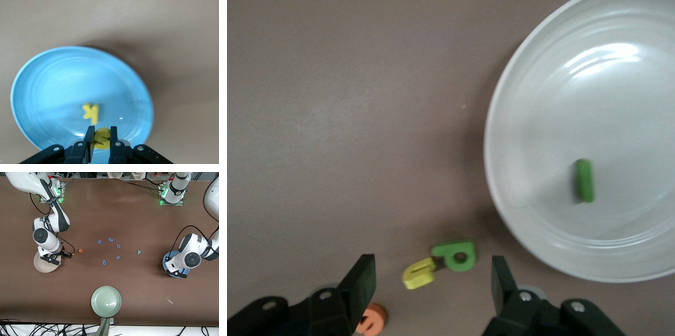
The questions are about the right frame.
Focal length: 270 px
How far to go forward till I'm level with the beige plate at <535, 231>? 0.032 m
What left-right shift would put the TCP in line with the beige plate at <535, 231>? 0.071 m right
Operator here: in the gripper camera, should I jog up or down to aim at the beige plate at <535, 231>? up
